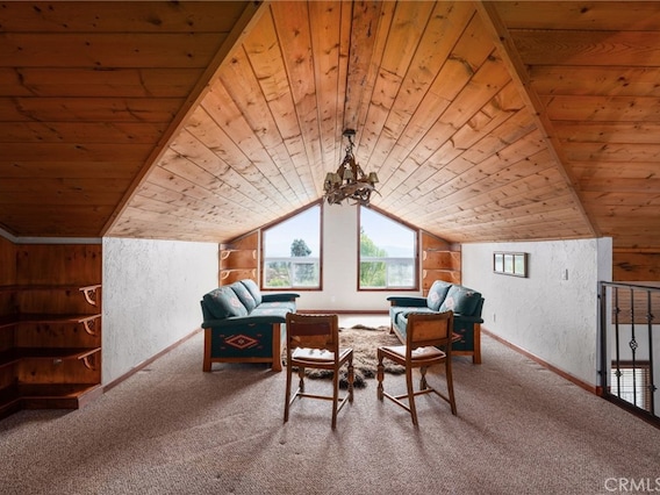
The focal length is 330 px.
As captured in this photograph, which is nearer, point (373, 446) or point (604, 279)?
point (373, 446)

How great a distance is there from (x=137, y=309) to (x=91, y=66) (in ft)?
8.94

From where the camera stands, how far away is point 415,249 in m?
7.08

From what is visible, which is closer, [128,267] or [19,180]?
[19,180]

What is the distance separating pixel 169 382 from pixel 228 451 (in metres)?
1.48

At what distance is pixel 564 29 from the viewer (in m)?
1.49

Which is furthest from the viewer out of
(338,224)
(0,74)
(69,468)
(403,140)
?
(338,224)

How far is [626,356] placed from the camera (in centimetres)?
383

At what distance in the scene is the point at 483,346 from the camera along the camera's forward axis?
15.0 ft

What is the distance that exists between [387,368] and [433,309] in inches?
57.7

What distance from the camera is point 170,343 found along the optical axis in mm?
4403

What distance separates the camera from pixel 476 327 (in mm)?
3895

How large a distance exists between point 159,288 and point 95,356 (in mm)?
1171

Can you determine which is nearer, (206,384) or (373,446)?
(373,446)

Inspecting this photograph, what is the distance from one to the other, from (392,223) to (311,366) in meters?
4.91

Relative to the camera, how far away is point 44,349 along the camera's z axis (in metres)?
3.00

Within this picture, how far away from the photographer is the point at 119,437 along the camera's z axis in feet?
7.71

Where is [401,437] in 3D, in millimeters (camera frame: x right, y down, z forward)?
(506, 1339, 2327)

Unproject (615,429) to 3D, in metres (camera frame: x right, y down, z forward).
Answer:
(2.09, 1.33, 2.39)

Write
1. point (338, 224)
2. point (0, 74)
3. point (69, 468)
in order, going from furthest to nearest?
point (338, 224)
point (69, 468)
point (0, 74)

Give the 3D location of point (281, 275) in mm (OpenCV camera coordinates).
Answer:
(-1020, 604, 7055)

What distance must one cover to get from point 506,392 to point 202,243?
482 centimetres

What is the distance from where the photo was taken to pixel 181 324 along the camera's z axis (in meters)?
4.78
